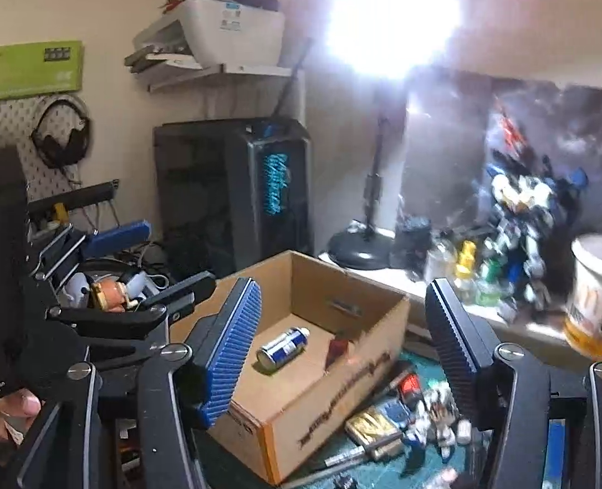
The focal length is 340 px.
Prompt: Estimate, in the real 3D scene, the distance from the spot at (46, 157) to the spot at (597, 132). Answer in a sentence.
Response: A string stretched from the spot at (46, 157) to the spot at (597, 132) would measure 129.8cm.

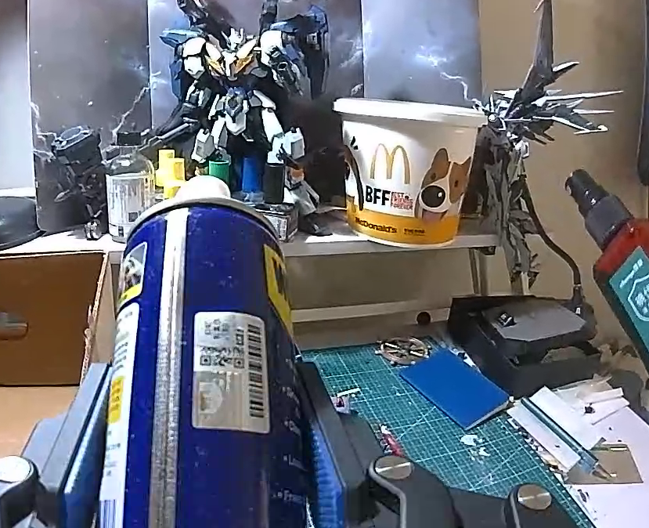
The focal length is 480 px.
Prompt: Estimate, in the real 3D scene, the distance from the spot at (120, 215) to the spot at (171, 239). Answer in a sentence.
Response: A string stretched from the spot at (120, 215) to the spot at (171, 239) would measure 38.2cm.

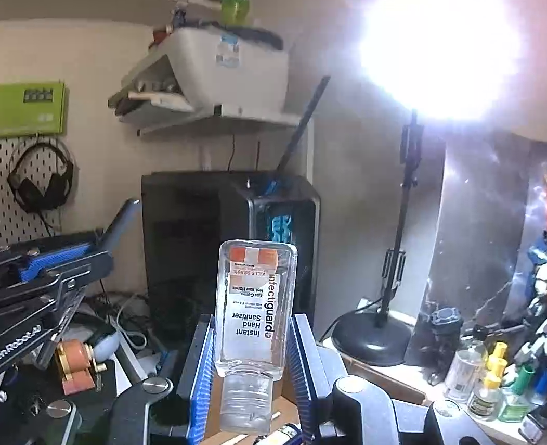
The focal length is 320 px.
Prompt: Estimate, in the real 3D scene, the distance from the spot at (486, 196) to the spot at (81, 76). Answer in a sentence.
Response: A string stretched from the spot at (486, 196) to the spot at (81, 76) would measure 103.8cm.

